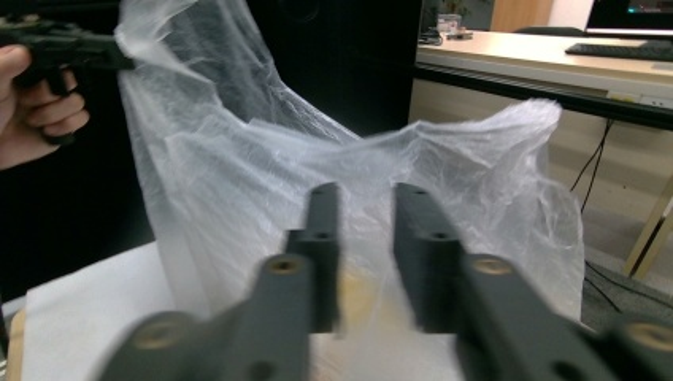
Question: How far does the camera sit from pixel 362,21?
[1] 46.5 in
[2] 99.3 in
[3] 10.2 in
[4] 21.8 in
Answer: 1

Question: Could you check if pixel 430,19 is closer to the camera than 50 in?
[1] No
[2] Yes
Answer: 1

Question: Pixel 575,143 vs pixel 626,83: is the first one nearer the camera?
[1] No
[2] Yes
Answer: 1

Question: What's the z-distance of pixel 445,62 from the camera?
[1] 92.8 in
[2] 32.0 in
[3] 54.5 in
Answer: 3

